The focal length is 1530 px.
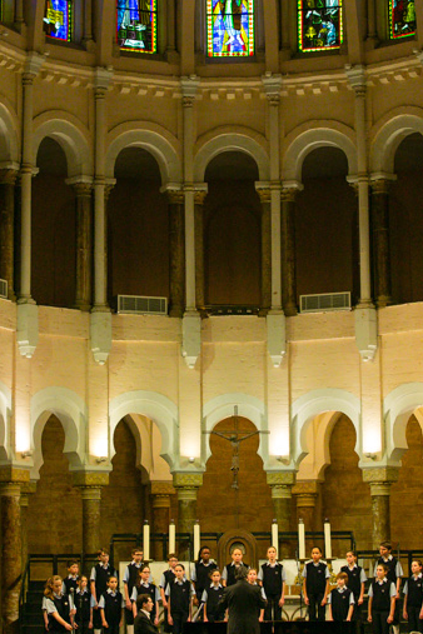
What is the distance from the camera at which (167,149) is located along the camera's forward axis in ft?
108

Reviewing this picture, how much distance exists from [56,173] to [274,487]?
9.02m

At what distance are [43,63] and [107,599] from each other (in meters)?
12.3

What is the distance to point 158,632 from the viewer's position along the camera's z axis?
73.3 ft

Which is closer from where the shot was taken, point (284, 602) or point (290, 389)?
point (284, 602)

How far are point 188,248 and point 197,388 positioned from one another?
3022 millimetres

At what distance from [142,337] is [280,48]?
7134 mm

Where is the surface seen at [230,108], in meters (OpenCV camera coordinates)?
(0.42, -4.55, 33.23)

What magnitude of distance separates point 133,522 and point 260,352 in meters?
5.95

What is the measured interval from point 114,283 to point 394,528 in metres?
8.63

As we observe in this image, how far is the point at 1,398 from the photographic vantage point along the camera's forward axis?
1185 inches

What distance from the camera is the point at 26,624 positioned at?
29.4m

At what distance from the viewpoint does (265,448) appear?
3213 cm

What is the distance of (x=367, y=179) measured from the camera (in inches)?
1264

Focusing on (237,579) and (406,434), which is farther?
(406,434)

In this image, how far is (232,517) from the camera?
36.0 metres

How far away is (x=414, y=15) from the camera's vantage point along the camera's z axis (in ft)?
105

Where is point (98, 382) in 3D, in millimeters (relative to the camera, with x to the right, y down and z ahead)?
(-2342, 1344, 31752)

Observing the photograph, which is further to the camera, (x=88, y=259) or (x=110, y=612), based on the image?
(x=88, y=259)

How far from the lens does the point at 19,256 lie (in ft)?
103

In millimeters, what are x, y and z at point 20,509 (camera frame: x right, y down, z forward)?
(-3819, 3855, 30829)
